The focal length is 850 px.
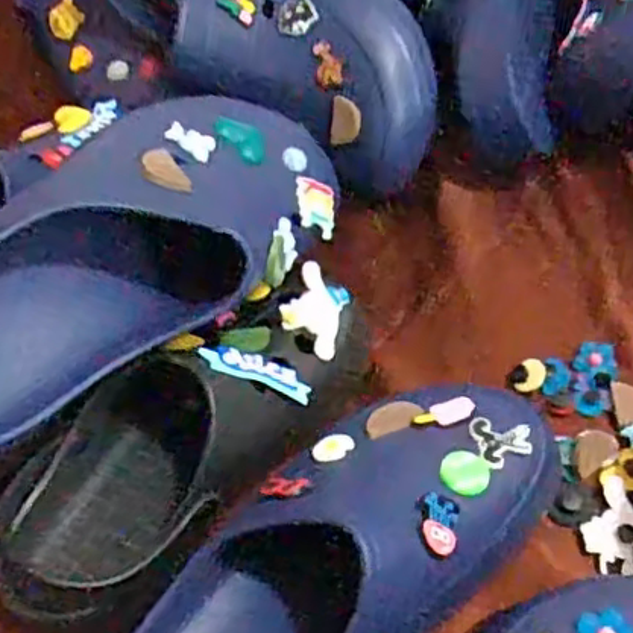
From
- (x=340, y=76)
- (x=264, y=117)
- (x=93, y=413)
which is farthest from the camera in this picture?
(x=340, y=76)

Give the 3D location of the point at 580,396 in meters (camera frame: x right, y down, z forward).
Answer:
(0.158, 0.049, 0.502)

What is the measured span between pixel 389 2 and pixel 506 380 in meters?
0.276

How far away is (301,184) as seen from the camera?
500 millimetres

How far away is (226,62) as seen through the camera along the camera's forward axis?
60.1cm

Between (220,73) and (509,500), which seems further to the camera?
(220,73)

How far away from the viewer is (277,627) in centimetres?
40.3

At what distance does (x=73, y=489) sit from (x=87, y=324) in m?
0.101

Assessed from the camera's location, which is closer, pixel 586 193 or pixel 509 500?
pixel 509 500

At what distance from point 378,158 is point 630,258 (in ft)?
0.611

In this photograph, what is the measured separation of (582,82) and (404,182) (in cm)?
15.0

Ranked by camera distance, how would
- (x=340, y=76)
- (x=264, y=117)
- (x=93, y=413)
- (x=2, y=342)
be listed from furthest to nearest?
(x=340, y=76)
(x=264, y=117)
(x=93, y=413)
(x=2, y=342)

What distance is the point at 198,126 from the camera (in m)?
0.480

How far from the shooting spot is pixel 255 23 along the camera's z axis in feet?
1.950

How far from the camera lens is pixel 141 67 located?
697mm

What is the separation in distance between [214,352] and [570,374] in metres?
0.222

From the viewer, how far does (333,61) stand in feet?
1.916

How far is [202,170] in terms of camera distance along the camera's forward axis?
458 millimetres

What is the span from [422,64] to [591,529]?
13.22 inches

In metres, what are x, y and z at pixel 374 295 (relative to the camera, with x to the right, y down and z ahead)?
(0.040, -0.014, 0.586)

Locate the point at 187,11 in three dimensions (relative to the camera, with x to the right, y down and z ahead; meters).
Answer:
(-0.088, -0.206, 0.601)

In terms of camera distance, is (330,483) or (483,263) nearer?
(330,483)

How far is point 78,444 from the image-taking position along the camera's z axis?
460 mm
